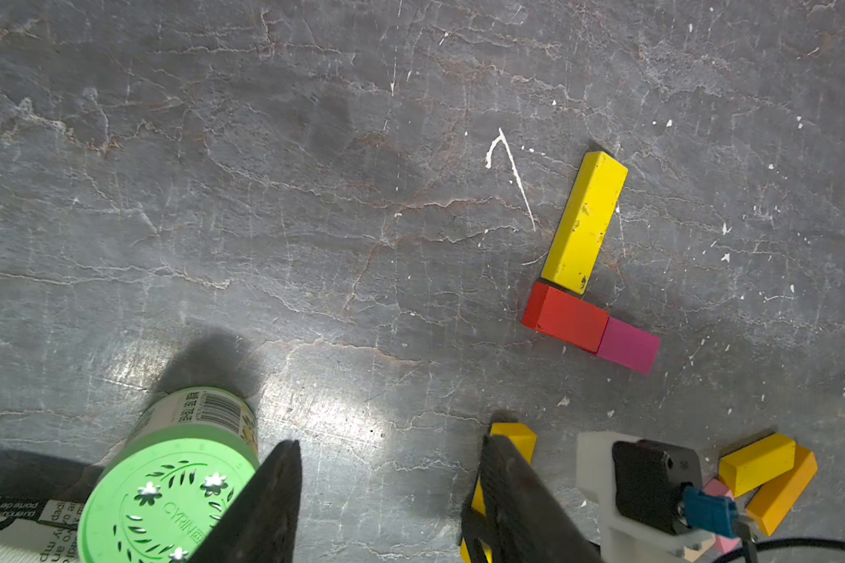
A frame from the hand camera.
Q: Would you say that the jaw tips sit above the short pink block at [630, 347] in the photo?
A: No.
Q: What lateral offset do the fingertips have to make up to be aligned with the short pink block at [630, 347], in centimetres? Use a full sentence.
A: The lateral move that lines the hand up with the short pink block at [630, 347] is 17.5 centimetres to the right.
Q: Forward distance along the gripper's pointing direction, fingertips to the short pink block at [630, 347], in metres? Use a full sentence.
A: In the pointing direction, the distance still to close between the jaws and the short pink block at [630, 347] is 0.158 metres.
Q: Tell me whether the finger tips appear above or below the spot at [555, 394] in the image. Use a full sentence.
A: In the image, the finger tips are below the spot at [555, 394].
